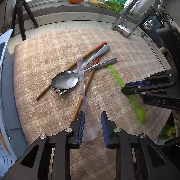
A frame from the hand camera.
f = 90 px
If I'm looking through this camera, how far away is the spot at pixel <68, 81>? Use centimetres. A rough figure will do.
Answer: ~14 centimetres
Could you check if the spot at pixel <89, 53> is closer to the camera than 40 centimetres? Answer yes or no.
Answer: yes
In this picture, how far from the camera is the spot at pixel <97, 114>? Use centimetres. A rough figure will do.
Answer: ~15 centimetres
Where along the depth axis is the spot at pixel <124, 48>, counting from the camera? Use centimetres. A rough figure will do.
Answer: ~23 centimetres
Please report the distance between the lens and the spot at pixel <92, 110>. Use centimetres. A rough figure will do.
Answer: ~15 centimetres
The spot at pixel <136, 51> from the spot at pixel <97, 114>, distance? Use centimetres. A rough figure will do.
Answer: ~26 centimetres
